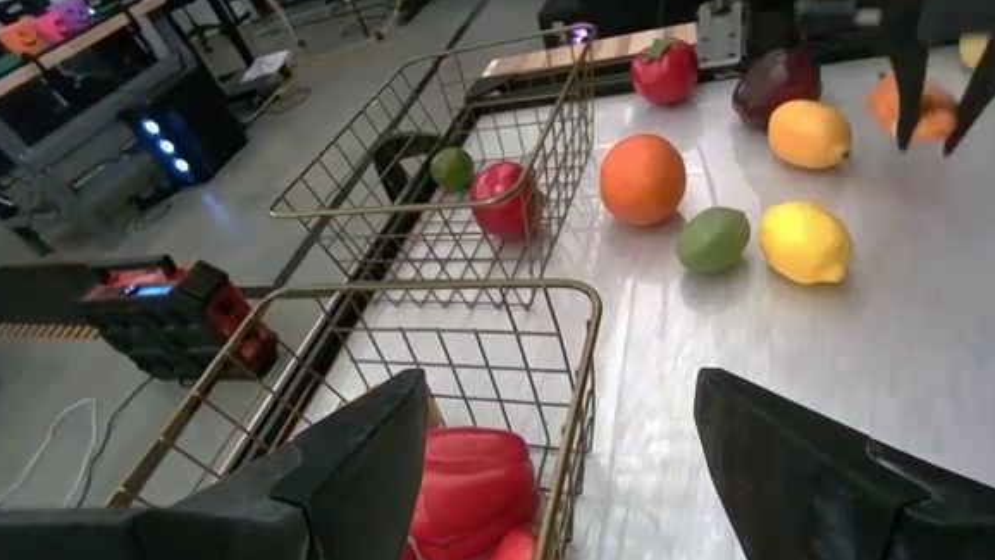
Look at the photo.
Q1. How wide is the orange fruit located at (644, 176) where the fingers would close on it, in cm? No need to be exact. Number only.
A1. 7

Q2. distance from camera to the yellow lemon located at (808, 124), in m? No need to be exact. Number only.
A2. 0.45

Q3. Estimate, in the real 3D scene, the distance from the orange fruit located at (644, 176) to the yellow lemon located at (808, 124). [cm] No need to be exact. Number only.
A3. 14

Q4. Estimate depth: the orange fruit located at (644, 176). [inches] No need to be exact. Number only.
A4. 18

